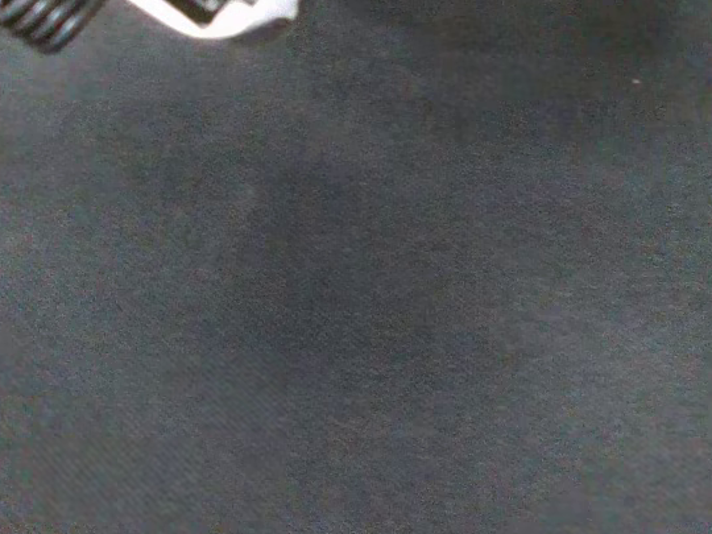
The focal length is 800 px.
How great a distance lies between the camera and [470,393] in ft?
0.391

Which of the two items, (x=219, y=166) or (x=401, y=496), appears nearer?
(x=401, y=496)

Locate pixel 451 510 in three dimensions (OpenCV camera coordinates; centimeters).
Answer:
(1.3, 3.4, 11.2)

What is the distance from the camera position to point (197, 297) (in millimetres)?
129

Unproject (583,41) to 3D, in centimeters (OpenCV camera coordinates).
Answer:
(4.2, -4.2, 14.9)

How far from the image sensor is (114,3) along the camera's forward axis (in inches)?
6.25

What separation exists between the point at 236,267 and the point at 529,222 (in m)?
0.048

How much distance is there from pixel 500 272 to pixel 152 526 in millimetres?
64

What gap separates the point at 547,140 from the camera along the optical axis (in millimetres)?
139

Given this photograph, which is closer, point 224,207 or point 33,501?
point 33,501

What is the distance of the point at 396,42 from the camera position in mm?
151

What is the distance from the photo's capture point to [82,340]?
0.126 metres

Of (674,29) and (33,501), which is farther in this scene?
(674,29)

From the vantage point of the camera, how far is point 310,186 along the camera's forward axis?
0.137m

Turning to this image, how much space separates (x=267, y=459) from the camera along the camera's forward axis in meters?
0.116

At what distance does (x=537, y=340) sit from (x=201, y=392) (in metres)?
0.051

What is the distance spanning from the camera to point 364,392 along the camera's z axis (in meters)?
0.120

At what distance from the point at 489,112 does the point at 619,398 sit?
55 millimetres

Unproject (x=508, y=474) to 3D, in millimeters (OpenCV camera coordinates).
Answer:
(21, 29, 114)

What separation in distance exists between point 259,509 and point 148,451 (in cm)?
1.8

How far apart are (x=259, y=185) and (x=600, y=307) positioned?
0.196 ft
